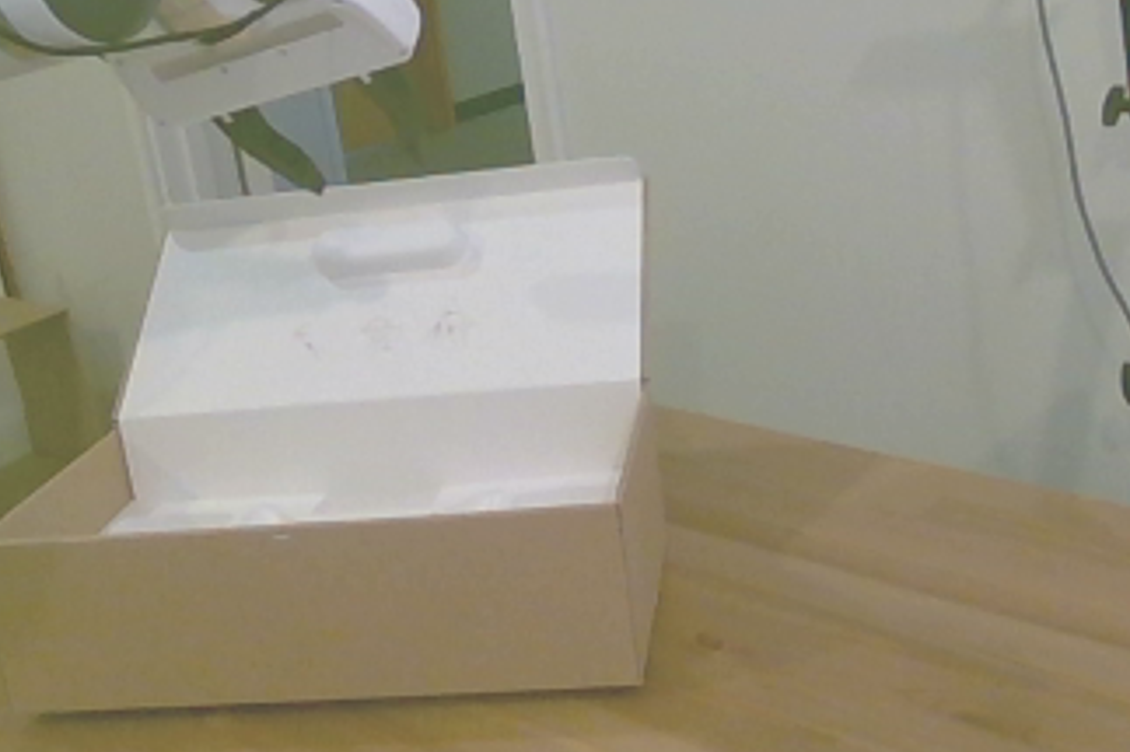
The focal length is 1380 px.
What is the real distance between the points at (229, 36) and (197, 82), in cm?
6.4
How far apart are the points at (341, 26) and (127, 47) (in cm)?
14.0
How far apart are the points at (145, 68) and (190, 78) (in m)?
0.028
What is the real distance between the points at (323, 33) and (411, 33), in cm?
5.2
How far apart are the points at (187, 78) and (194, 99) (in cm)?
1.8
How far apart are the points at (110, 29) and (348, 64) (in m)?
0.178
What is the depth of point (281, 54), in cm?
84.8
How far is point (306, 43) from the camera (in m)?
0.839
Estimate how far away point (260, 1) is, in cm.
79.5
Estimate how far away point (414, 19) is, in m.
0.840
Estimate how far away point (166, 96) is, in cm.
88.4
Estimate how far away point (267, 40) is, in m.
0.843
